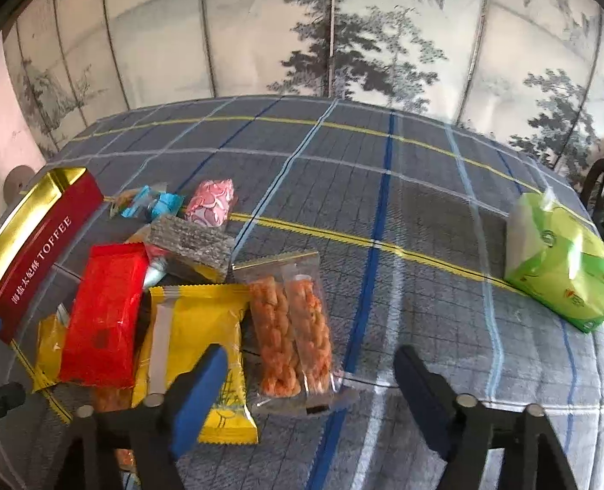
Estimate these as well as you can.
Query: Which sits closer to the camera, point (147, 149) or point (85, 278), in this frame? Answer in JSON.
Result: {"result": "point (85, 278)"}
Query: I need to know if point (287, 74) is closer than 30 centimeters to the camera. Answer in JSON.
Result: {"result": false}
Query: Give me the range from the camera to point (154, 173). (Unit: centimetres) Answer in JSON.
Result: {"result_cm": 28.9}
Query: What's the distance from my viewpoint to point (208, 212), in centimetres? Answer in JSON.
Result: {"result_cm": 20.0}
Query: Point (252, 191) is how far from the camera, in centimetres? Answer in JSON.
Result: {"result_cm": 24.8}
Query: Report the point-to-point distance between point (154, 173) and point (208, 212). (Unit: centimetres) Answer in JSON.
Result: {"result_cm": 16.0}
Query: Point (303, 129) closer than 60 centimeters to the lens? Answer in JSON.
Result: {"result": true}
